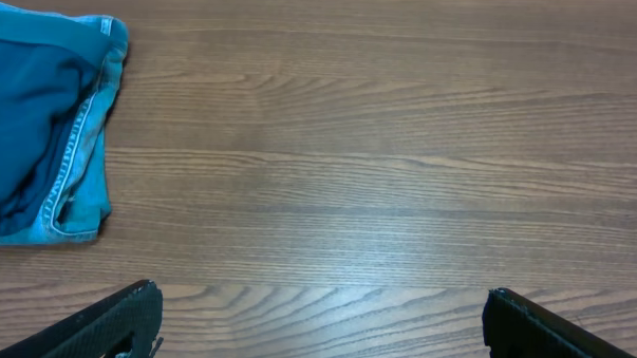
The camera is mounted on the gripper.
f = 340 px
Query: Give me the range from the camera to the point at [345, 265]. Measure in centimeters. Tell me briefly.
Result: Close to 37.1 cm.
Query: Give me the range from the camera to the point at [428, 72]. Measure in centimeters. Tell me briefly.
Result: Close to 49.7 cm.
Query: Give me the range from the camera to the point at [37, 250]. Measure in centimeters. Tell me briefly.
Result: Close to 36.3 cm.
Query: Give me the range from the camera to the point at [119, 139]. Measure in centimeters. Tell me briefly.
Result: Close to 42.4 cm.
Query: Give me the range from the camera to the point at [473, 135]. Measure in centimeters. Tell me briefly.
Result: Close to 45.2 cm.
